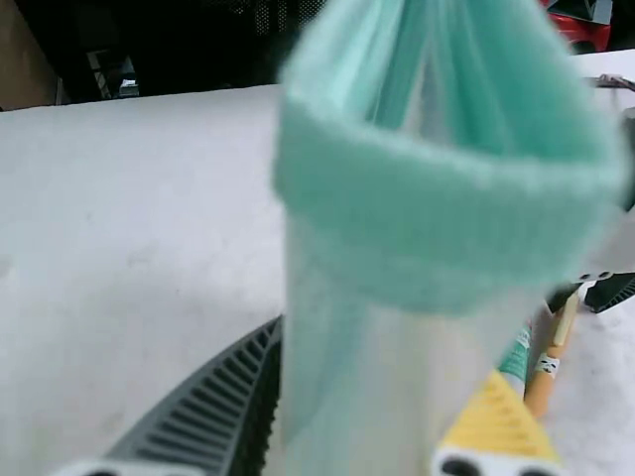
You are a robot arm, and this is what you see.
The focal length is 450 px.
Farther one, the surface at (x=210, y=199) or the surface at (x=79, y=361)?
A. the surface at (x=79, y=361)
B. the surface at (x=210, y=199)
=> B
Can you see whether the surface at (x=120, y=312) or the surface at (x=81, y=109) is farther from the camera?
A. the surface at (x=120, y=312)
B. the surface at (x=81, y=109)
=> B
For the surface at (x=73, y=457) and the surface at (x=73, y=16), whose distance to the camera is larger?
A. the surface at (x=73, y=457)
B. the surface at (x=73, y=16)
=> B
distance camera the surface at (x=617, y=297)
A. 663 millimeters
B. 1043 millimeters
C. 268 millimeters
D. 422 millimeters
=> C
